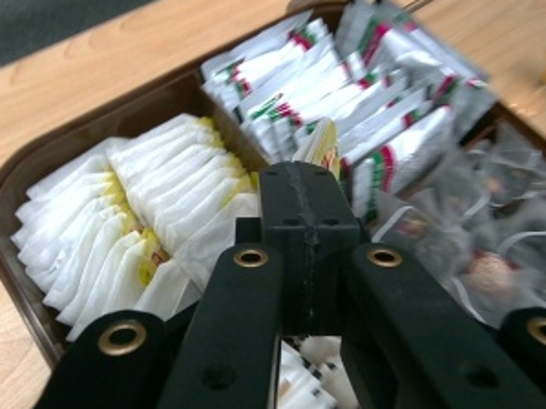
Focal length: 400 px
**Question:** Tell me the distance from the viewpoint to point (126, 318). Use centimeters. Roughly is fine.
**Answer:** 6 centimeters

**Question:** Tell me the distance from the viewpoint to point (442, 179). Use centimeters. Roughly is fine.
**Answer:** 20 centimeters

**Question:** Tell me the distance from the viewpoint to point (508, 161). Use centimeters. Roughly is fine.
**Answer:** 21 centimeters

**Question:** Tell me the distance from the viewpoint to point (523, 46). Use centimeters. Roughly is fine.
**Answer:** 34 centimeters

